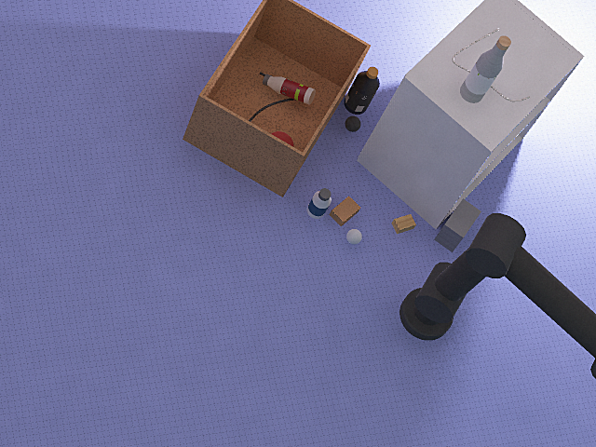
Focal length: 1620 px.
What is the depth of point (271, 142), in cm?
400.8
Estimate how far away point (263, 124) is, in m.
4.26
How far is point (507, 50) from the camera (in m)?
4.04
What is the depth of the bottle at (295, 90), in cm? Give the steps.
Real size ≈ 14.6 cm
Edges: (263, 78), (313, 97)
Size in the image = sqrt((313 - 263)^2 + (97 - 78)^2) = 53 px
Distance = focal length * real size / size in the image = 1620 * 14.6 / 53 = 446.3 cm
